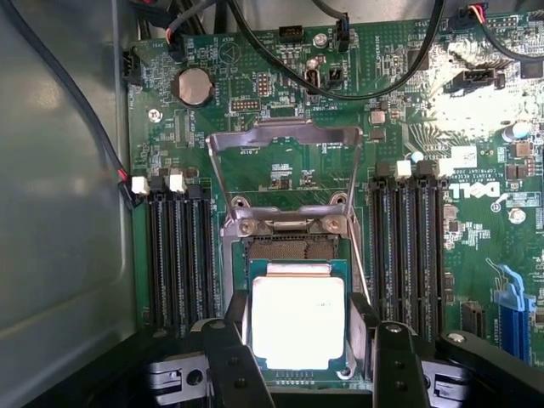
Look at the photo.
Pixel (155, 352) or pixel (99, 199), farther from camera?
Pixel (99, 199).

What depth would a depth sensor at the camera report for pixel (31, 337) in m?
0.122 m.

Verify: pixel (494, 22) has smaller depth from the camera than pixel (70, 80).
No.

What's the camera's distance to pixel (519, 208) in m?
0.176 m.

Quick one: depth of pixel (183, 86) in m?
0.184 m.

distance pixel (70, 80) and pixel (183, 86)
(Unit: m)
0.057 m.

